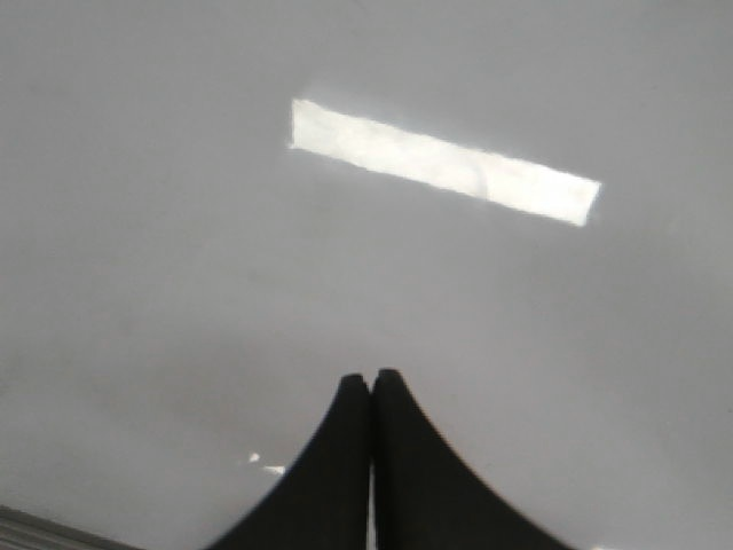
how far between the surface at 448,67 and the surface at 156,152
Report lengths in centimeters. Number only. 12.1
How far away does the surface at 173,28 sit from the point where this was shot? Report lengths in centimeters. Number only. 21.9
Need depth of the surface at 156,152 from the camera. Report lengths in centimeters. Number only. 20.7
